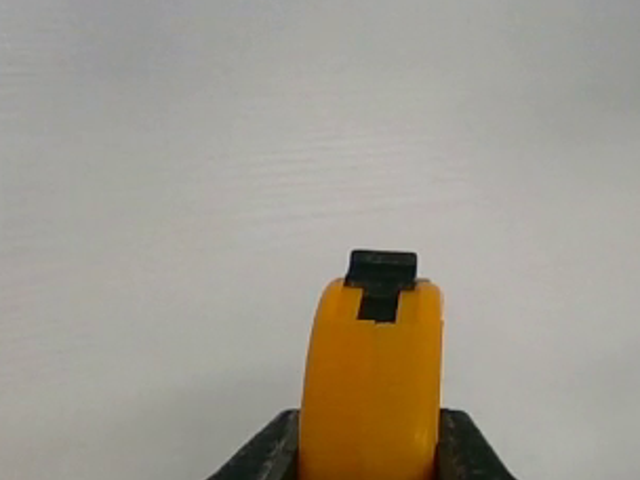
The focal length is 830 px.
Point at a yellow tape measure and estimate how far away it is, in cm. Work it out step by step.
Location: (375, 346)
Endpoints: (299, 422), (436, 430)
Size in the image = √((436 - 299)² + (430 - 422)²) = 137 px
Actual size ≈ 2.2 cm
Depth = focal length · actual size / size in the image = 830 · 2.2 / 137 = 13.3 cm
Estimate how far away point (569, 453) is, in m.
0.489
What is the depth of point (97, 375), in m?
0.361
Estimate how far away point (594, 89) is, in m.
0.468
